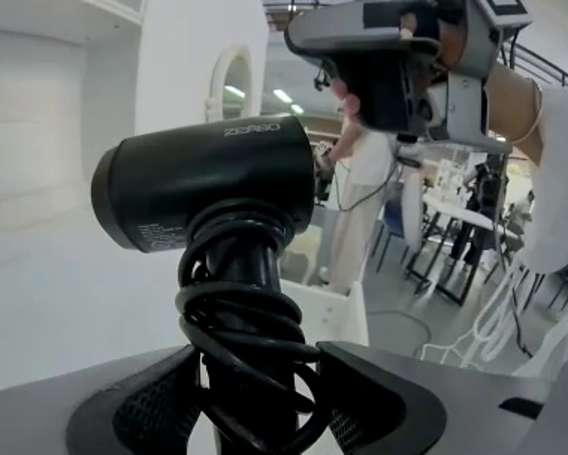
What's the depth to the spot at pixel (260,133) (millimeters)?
It's roughly 106 millimeters from the lens.

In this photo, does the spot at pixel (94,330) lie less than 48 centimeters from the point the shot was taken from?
yes

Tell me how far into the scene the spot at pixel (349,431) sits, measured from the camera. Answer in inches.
3.0 inches, roughly.

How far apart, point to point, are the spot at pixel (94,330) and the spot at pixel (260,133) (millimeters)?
About 312 millimeters.

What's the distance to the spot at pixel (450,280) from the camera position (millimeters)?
Looks like 2307 millimeters.

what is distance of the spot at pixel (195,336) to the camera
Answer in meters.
I'd estimate 0.089 meters.

